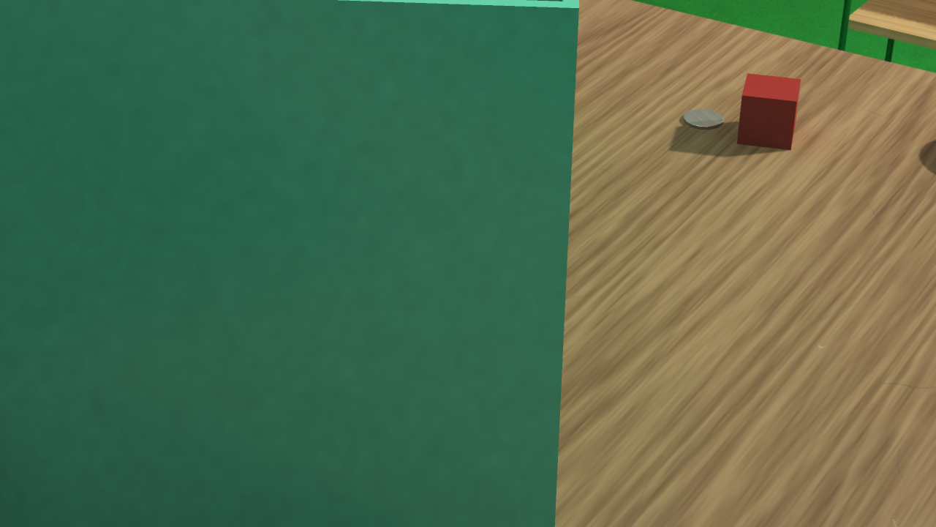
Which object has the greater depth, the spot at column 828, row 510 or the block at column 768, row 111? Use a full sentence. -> Between the spot at column 828, row 510 and the block at column 768, row 111, the object deeper in the scene is the block at column 768, row 111.
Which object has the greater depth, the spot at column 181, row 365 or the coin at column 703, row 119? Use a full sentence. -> Between the spot at column 181, row 365 and the coin at column 703, row 119, the object deeper in the scene is the coin at column 703, row 119.
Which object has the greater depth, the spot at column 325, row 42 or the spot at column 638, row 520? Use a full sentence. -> Between the spot at column 325, row 42 and the spot at column 638, row 520, the object deeper in the scene is the spot at column 638, row 520.
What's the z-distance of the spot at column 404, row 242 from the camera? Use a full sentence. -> The spot at column 404, row 242 is at a depth of 0.530 m.
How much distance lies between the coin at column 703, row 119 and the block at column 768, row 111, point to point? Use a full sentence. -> As the crow flies, the coin at column 703, row 119 to the block at column 768, row 111 is 0.045 m.
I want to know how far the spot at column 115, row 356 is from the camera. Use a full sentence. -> The range from the camera to the spot at column 115, row 356 is 0.560 m.
